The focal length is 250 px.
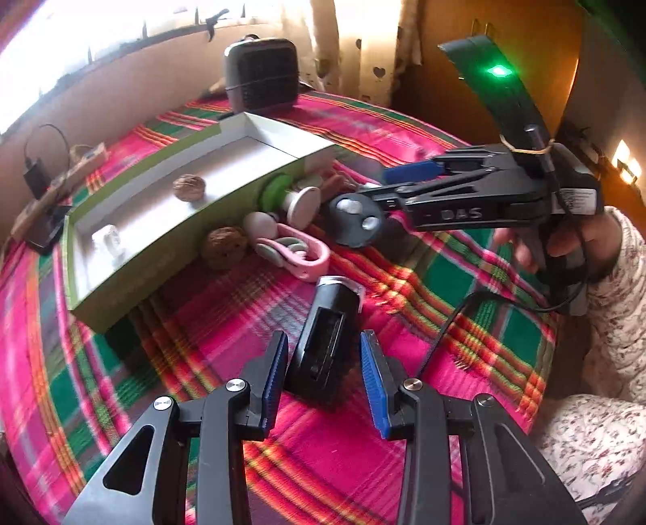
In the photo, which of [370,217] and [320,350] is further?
[370,217]

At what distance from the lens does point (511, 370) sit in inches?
4.76

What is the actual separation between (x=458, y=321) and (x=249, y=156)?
0.830 feet

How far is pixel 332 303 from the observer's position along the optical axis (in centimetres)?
12.1

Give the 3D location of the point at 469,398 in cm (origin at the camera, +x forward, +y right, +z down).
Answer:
(11.3, 8.5, 7.2)

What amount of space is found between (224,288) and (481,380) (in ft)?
0.560

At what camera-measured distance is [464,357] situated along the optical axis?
0.422 ft

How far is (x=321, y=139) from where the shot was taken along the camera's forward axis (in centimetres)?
20.0

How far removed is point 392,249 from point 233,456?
159 millimetres

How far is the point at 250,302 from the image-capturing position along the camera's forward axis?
0.476 ft

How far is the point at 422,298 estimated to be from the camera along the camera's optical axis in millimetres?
152

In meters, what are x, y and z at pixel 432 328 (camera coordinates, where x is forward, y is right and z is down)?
(0.140, 0.067, 0.033)

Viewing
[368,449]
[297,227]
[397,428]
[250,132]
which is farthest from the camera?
[250,132]

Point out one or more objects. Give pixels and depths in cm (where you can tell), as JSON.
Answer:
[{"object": "open white-and-green box", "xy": [283, 162]}, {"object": "pink clip", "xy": [299, 253], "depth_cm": 15.0}, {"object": "plaid tabletop", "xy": [464, 291], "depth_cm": 15.6}, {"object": "small black flashlight", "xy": [323, 335], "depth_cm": 11.5}, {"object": "green suction cup", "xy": [275, 192], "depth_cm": 17.1}, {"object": "walnut", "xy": [224, 246], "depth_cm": 14.2}]

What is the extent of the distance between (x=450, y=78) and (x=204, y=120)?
3.020 feet

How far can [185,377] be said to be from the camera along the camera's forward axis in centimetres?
11.5

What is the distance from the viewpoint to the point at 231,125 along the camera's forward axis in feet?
0.814

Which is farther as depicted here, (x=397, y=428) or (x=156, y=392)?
(x=156, y=392)
